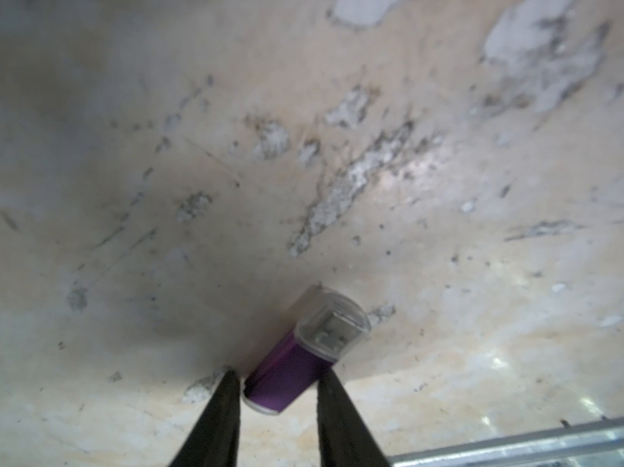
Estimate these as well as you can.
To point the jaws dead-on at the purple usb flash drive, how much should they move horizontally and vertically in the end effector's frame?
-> 0.003 m left and 0.017 m up
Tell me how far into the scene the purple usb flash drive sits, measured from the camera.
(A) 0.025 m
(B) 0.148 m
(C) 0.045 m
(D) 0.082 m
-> (D)
